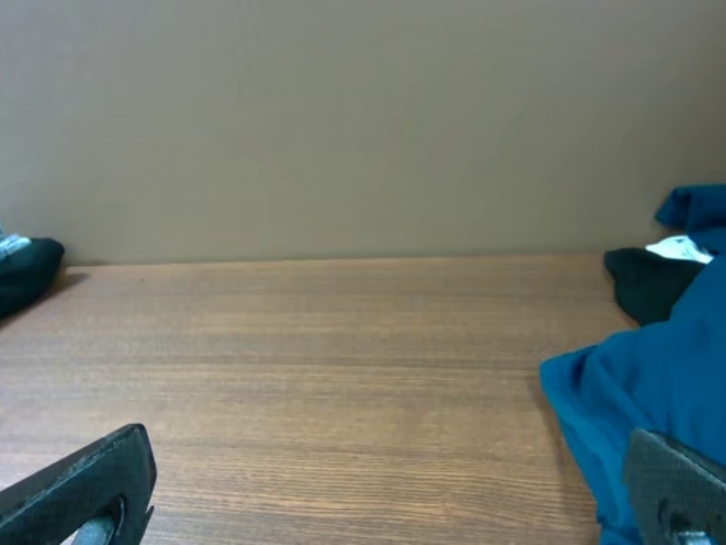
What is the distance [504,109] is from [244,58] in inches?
11.52

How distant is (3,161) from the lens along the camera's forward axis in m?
0.66

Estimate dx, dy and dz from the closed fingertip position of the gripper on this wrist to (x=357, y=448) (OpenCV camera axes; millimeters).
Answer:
(-10, 89, 250)

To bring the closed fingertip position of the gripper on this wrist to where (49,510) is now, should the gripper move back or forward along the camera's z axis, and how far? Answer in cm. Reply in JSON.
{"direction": "back", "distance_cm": 2.5}

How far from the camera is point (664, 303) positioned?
432 millimetres

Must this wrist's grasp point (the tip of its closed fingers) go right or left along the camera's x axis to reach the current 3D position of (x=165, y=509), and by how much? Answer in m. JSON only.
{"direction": "left", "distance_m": 0.131}

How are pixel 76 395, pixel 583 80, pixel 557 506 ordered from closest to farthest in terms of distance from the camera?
pixel 557 506
pixel 76 395
pixel 583 80

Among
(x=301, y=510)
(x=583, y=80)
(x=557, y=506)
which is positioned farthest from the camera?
(x=583, y=80)

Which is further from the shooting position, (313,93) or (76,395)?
(313,93)

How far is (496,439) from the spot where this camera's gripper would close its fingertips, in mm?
269

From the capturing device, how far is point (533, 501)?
28.7cm

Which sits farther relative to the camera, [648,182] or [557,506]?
[648,182]

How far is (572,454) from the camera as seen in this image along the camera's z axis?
30.9cm

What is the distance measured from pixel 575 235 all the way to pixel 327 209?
311 mm

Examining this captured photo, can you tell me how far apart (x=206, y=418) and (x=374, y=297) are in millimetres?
219

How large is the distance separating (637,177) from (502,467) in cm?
39.9

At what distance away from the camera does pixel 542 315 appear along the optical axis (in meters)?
0.47

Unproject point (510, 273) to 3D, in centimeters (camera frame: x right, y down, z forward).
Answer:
(17.2, 0.1, 55.9)

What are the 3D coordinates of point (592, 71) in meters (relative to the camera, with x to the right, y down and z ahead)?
(0.242, -0.211, 0.497)

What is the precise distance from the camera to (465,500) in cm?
29.5

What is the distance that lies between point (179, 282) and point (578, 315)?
474mm

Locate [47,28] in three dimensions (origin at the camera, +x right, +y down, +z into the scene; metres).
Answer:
(-0.350, -0.272, 0.569)

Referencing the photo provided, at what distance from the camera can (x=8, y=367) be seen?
0.50 m

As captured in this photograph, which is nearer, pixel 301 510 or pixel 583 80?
pixel 301 510

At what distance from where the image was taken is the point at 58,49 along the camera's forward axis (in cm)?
57.8

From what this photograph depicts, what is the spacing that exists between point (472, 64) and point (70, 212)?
55.8 cm

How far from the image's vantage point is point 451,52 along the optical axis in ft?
1.68
